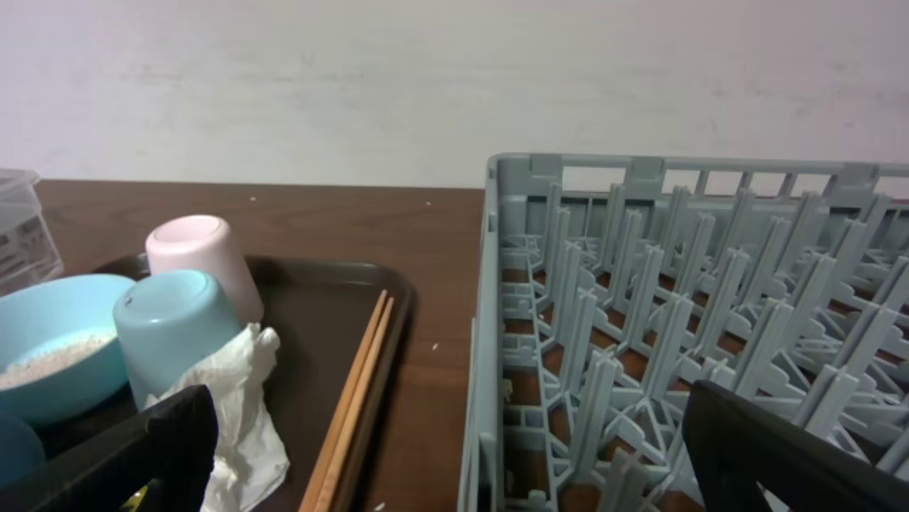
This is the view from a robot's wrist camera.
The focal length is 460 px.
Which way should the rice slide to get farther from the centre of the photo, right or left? left
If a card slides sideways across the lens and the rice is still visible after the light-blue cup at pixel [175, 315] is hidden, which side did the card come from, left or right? right
